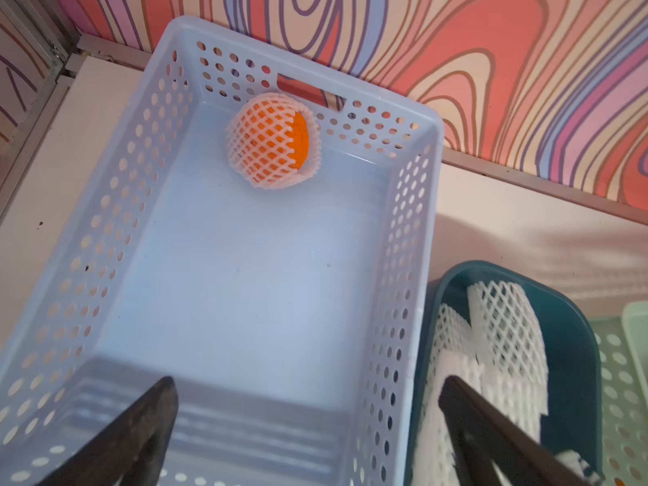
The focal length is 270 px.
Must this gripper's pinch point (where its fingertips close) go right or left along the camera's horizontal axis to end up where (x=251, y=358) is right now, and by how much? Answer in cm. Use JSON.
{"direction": "left", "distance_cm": 6.2}

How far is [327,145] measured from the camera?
31.2cm

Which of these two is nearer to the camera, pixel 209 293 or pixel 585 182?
pixel 209 293

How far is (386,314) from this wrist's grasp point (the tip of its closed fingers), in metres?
0.170

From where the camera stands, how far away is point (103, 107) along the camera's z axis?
269 millimetres

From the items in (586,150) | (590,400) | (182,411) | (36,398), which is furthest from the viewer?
(586,150)

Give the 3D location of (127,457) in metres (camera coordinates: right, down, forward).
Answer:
(-0.051, 0.052, 0.069)

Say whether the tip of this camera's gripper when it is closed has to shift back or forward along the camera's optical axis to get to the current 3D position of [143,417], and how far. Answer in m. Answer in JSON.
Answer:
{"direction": "back", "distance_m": 0.021}

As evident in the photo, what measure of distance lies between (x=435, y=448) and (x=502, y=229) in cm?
26.1

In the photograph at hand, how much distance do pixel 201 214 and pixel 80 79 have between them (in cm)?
19.1

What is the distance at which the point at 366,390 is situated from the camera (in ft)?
0.811

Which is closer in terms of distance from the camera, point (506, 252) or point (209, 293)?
point (209, 293)

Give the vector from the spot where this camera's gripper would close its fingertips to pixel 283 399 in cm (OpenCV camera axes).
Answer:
(-3.2, 8.3, 15.0)

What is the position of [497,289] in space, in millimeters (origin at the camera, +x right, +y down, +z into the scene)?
(150, 38, 247)

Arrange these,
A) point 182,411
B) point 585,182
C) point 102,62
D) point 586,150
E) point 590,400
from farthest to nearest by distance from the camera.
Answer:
point 585,182 > point 586,150 > point 102,62 > point 590,400 > point 182,411

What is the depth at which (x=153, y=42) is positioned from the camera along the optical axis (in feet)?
0.992

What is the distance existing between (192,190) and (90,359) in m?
0.162

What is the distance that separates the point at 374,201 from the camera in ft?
1.026

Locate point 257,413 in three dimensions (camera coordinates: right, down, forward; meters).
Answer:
(-0.059, 0.140, 0.238)

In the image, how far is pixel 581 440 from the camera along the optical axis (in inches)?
9.71

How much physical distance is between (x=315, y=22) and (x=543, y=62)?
8.66 inches

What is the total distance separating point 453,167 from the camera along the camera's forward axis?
1.167 ft

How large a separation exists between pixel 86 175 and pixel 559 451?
1.638 feet

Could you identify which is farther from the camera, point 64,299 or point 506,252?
point 506,252

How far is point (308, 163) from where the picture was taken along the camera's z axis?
0.252 meters

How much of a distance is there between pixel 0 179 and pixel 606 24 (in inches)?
22.22

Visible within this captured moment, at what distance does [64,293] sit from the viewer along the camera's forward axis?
6.75 inches
